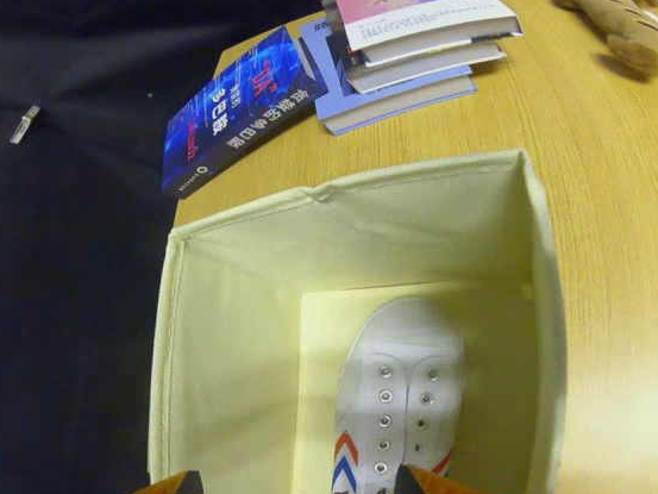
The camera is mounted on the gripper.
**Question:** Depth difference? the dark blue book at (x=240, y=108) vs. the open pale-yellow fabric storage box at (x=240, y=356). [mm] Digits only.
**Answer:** 182

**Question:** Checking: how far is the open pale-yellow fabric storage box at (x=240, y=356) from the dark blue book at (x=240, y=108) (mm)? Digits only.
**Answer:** 335

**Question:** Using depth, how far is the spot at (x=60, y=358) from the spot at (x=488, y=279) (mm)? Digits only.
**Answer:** 823

